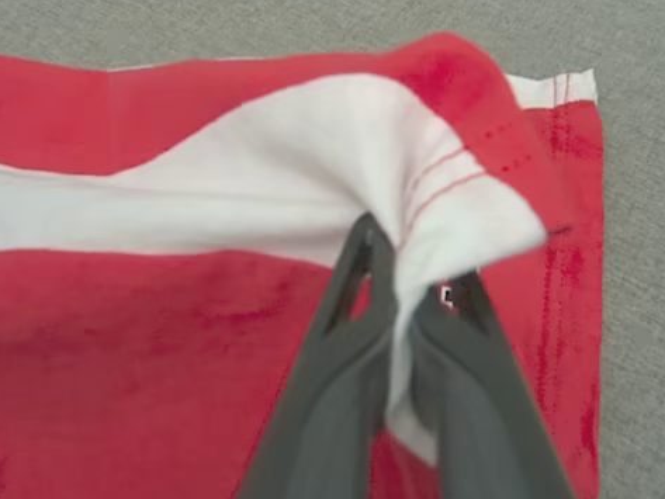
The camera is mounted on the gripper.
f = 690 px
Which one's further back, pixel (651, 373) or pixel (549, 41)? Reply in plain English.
Farther: pixel (549, 41)
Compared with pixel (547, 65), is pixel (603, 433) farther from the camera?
no
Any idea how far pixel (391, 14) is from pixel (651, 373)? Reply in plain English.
Just about 17.6cm.
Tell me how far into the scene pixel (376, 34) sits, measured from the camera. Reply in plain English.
The depth is 28.6cm.
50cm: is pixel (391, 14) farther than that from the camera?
no
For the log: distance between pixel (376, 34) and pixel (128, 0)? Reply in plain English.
11.5cm
